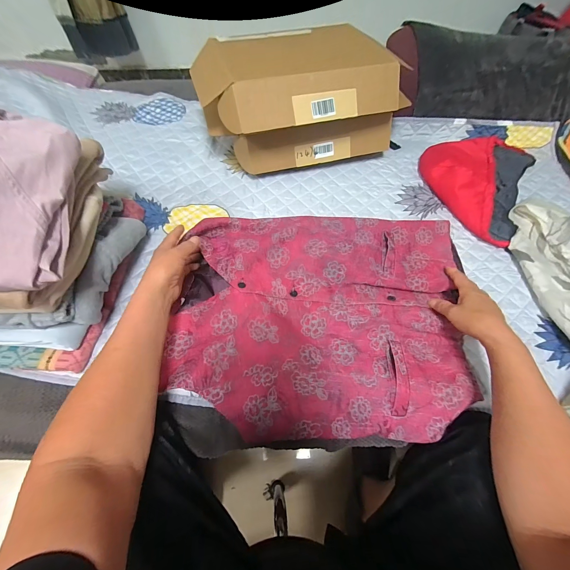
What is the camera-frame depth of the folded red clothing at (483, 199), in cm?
66.4
